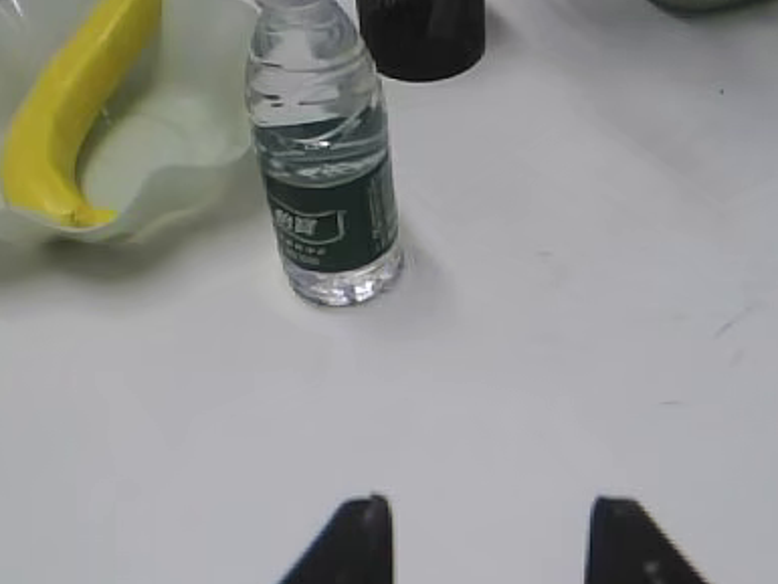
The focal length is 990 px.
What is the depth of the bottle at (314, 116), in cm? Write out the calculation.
Physical span ≈ 5.4 cm
Edges: (256, 128), (383, 103)
Span in the image = √((383 - 256)² + (128 - 103)²) = 129 px
Distance from the camera = focal length · physical span / span in the image = 990 · 5.4 / 129 = 41.4 cm
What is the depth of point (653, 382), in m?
0.445
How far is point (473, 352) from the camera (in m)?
0.460
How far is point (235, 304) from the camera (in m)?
0.485
